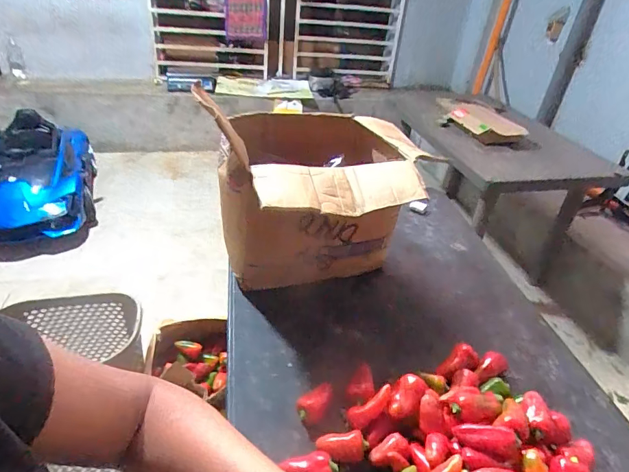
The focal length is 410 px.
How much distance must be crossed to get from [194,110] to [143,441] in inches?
105.57

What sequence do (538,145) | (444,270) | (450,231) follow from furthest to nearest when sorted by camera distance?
(538,145) → (450,231) → (444,270)

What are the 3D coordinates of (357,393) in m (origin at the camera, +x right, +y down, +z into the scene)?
(0.077, 0.281, 0.725)

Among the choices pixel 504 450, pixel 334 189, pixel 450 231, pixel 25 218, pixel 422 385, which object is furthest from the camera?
pixel 25 218

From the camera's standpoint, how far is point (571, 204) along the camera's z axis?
186.1cm

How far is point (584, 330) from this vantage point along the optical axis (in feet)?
6.49

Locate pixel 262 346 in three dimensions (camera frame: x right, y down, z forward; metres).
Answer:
(-0.108, 0.229, 0.838)

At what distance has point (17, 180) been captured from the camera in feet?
6.43

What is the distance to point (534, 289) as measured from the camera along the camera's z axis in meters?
2.12

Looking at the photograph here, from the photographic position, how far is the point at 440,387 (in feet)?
2.47

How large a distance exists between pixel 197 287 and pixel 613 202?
89.45 inches

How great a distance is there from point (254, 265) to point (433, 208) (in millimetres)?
700

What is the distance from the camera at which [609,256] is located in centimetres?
189.4

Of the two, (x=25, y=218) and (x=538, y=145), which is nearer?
(x=538, y=145)

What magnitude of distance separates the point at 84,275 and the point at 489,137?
2.05 m

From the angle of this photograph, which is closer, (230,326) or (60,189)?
(230,326)

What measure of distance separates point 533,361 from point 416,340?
0.24 meters

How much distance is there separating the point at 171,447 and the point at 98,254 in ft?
6.54

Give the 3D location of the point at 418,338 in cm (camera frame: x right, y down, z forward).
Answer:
(23.2, 22.9, 90.7)

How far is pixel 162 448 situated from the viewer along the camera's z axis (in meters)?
0.31

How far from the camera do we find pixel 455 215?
131.0cm

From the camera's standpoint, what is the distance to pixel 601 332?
1927 mm

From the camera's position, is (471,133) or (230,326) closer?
(230,326)
